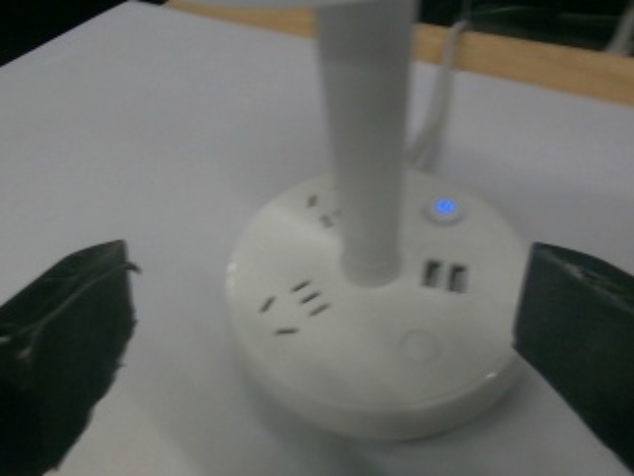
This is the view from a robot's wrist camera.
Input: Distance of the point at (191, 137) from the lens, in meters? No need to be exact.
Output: 0.29 m
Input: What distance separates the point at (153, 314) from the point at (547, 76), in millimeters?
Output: 313 mm
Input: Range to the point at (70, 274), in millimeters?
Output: 72 mm
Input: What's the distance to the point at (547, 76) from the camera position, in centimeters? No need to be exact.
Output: 32 cm
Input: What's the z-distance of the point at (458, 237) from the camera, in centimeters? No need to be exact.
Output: 17 cm
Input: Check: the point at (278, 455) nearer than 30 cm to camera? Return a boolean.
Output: true
